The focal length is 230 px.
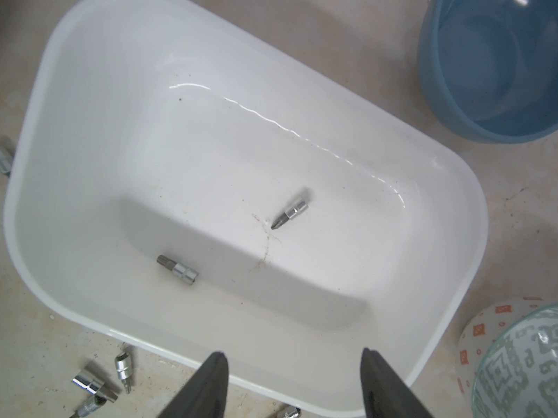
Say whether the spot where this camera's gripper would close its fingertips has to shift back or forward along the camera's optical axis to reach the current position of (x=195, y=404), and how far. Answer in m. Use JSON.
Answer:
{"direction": "back", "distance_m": 0.027}

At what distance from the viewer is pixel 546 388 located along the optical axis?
6.95 inches

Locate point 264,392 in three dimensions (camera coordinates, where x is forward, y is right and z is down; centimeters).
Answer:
(14.4, -0.8, 10.8)

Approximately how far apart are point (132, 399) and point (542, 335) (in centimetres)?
36.7

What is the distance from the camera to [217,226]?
196mm

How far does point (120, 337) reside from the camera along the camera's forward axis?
137mm

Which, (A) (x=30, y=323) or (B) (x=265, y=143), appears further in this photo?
(A) (x=30, y=323)

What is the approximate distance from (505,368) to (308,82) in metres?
0.281

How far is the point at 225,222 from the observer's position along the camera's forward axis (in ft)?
0.642

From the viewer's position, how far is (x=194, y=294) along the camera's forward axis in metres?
0.202

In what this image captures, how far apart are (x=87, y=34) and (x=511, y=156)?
29.8cm

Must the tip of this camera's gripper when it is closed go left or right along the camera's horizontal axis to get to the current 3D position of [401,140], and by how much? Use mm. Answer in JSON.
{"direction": "right", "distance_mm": 66}

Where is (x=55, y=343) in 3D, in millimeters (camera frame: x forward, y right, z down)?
(211, -191, 108)

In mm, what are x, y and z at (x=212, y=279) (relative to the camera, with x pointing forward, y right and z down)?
(201, -55, 56)

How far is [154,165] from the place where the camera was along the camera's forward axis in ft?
0.635

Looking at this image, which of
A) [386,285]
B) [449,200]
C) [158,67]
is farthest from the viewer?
[386,285]

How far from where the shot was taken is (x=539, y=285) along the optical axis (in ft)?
0.640

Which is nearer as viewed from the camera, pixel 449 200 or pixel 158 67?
pixel 449 200

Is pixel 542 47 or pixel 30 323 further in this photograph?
pixel 30 323

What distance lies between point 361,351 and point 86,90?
0.875 feet

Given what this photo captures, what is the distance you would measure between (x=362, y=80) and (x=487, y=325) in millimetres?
195

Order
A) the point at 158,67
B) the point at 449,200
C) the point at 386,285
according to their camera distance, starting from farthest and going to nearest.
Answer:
1. the point at 386,285
2. the point at 158,67
3. the point at 449,200

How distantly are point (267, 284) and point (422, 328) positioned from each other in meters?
0.119

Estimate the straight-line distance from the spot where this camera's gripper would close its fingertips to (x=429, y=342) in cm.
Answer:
10.0

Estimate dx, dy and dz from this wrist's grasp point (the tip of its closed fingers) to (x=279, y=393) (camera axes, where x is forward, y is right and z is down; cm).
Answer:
(5.2, -0.7, 5.4)

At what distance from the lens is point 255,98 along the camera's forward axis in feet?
0.585

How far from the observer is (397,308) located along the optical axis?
189mm
